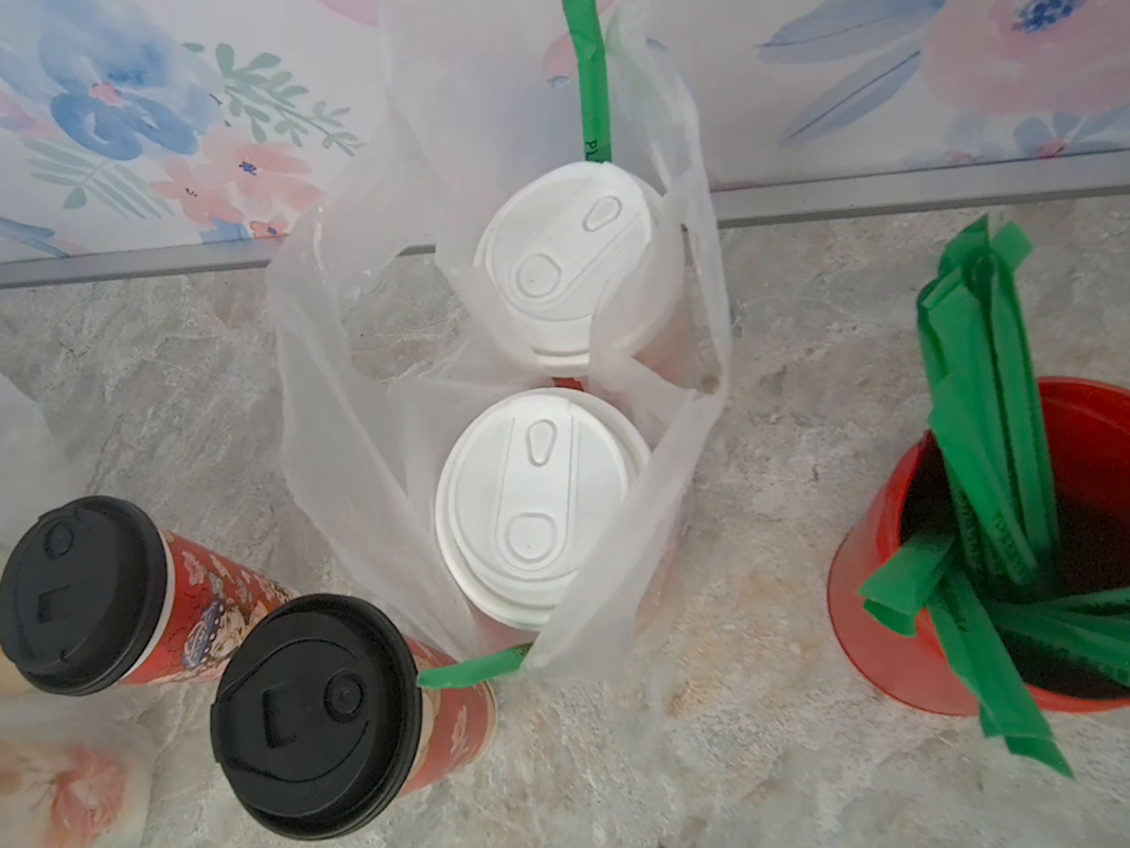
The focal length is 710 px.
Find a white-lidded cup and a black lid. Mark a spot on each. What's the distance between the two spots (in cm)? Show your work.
White-lidded cup: at (575, 241), depth ~ 29.1 cm
Black lid: at (321, 705), depth ~ 27.4 cm
Offset in the image plane ~ 19.9 cm
Depth offset = 29.1 - 27.4 = 1.7 cm
Total distance = sqrt(offset in the image plane**2 + depth offset**2) = sqrt(19.9**2 + 1.7**2) = 20.0 cm
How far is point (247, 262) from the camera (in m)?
0.60
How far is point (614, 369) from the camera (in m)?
0.29
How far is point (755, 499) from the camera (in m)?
0.42
